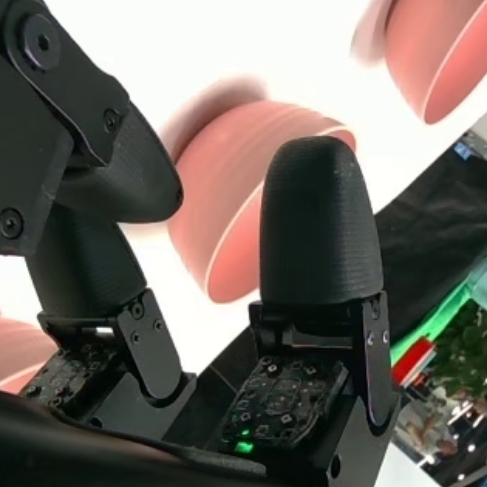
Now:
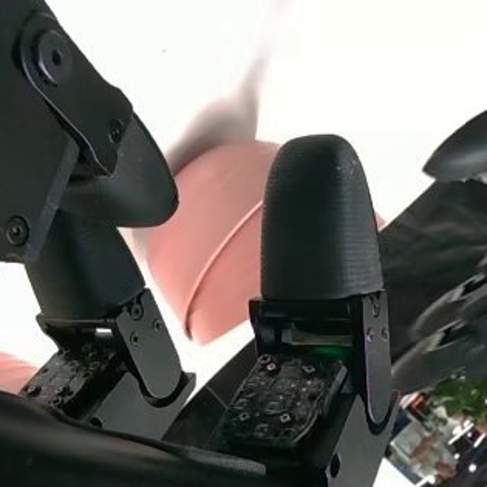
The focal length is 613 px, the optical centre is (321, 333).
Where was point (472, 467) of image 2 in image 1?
[471, 447]
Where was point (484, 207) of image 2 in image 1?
[486, 185]
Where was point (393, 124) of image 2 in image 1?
[398, 98]
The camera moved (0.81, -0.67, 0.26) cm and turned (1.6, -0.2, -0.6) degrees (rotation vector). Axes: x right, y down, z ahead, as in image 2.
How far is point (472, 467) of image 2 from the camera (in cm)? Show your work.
In image 1: (471, 447)
Lens distortion: small
Corrected for the turn = (471, 447) rotated by (-1.6, 0.2, 0.6) degrees = (473, 467)
Disparity in x = 473 - 472 = 1 px, too small to triangulate
Estimated depth: about 598.8 cm
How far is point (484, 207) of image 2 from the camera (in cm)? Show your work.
In image 1: (486, 185)
Lens distortion: small
Corrected for the turn = (486, 185) rotated by (-1.6, 0.2, 0.6) degrees = (489, 205)
Disparity in x = 489 - 484 = 5 px, too small to triangulate
Estimated depth: about 116.6 cm
